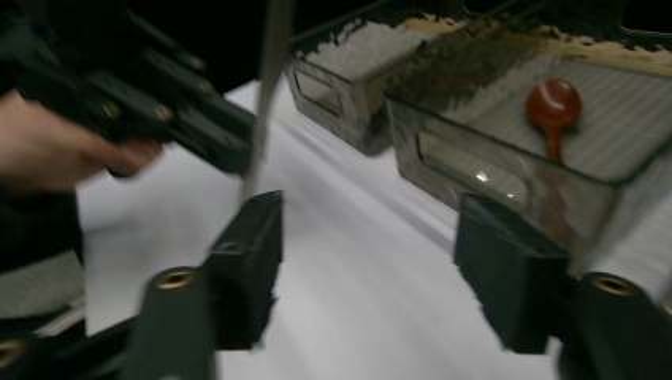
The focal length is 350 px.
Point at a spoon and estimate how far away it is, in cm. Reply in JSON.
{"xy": [553, 106], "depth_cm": 28.0}
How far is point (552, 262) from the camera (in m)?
0.068
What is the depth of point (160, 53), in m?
0.207
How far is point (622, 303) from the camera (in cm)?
6.1
